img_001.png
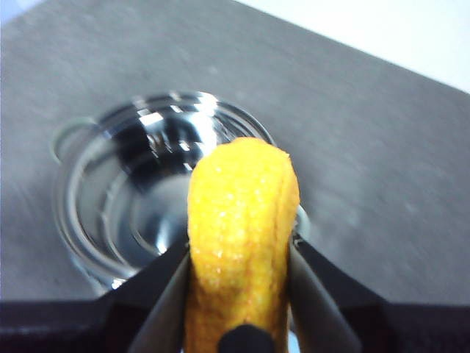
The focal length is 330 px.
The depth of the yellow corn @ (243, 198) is 4 in.
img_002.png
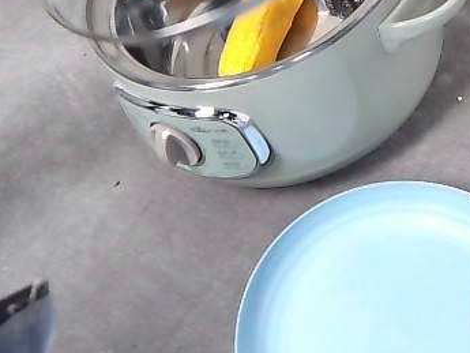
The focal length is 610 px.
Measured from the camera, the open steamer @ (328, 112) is 15 in away.
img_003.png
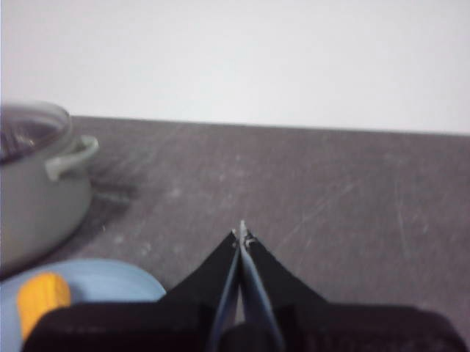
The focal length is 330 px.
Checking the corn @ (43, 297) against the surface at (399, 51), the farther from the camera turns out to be the surface at (399, 51).
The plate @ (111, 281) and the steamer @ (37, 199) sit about 4 in from each other.
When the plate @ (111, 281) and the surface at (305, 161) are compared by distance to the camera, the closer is the plate @ (111, 281).
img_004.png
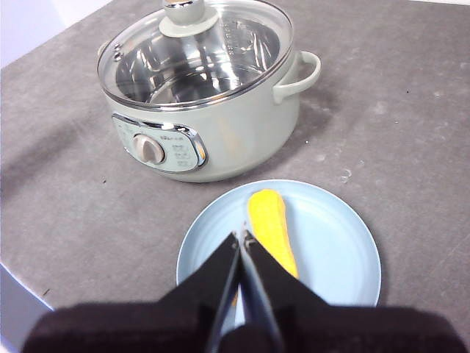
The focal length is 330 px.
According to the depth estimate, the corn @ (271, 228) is 13 in from the camera.
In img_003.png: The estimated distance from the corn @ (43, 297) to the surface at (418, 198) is 19 in.
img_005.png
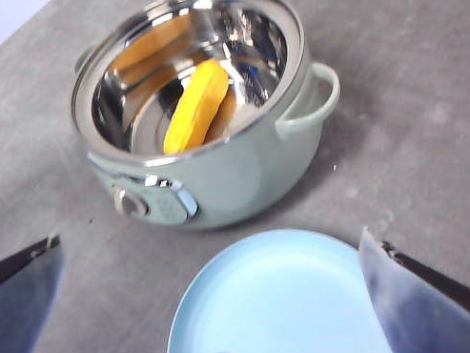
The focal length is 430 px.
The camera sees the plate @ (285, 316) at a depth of 15 in.
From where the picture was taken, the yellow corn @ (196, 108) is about 17 in away.
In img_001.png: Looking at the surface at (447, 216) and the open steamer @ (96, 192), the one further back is the surface at (447, 216).
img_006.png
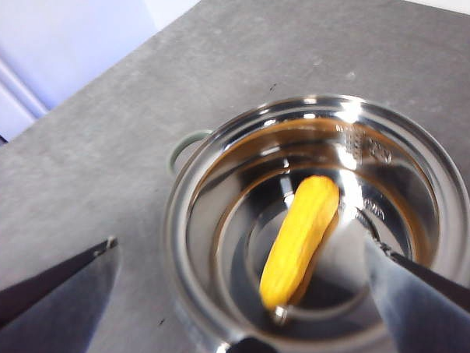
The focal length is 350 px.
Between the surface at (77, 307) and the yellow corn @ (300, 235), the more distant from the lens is the yellow corn @ (300, 235).
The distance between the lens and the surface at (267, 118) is 14 in.
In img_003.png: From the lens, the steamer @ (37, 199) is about 13 in away.
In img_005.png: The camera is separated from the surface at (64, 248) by 20 in.
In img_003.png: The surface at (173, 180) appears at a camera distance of 22 in.
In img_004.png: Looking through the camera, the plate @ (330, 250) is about 14 in away.
